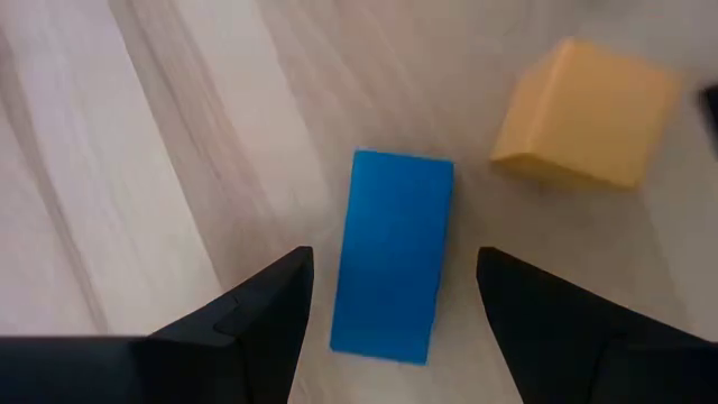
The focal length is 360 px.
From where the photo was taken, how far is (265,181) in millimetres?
116

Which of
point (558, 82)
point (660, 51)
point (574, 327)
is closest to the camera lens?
point (574, 327)

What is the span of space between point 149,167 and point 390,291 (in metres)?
0.086

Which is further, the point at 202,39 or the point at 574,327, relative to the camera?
the point at 202,39

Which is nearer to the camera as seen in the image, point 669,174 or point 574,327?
point 574,327

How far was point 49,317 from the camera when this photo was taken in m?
0.121

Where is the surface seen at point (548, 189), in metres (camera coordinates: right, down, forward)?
(0.058, -0.005, 0.114)

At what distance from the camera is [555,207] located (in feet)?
0.373

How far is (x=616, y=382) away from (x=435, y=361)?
6.8 centimetres

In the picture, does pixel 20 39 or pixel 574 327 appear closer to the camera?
pixel 574 327

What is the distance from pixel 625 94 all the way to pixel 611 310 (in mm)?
52

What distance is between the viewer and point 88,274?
120 mm

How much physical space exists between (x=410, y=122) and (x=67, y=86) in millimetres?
111

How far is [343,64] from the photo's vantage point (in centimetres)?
11.3

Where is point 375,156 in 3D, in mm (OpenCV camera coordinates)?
(4, -14, 101)

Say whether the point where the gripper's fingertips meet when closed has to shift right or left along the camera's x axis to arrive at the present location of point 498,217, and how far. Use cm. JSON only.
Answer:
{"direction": "right", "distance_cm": 3.3}

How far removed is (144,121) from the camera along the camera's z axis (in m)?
0.116

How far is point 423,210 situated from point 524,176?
0.037m

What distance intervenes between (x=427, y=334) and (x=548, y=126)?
2.51 inches

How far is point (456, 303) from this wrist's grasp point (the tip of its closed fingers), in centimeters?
2.5

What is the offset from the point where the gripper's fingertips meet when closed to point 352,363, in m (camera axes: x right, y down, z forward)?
(-0.013, 0.032, 0.009)

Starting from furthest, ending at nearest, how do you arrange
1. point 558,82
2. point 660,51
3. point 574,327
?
point 660,51 > point 558,82 > point 574,327

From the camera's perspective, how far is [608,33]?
0.110 metres

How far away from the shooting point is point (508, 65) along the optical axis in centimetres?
11.1

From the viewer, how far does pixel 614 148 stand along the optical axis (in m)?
0.085

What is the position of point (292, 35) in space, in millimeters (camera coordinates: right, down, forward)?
(-22, -53, 113)

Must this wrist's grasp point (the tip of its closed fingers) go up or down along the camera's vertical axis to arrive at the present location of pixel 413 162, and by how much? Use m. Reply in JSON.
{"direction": "up", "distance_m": 0.031}
